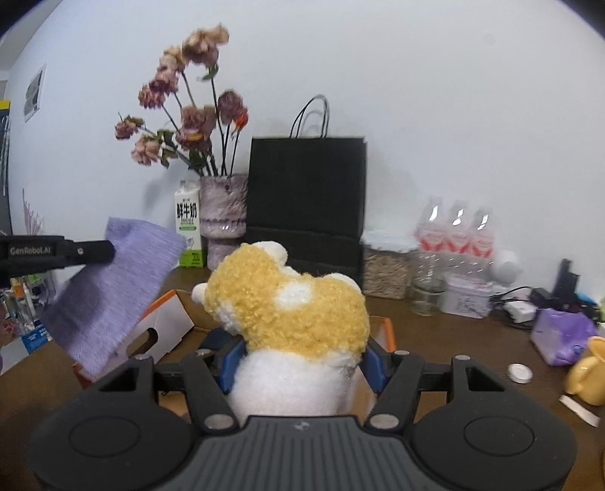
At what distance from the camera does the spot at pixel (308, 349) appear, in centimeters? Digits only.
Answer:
11.2
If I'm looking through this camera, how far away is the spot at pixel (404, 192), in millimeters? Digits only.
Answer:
610
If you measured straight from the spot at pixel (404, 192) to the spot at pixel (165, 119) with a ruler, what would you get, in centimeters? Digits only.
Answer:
75.2
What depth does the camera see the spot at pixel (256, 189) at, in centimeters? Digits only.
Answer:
60.2
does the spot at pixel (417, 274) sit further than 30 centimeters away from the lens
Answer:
yes
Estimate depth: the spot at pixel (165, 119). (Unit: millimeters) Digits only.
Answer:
725
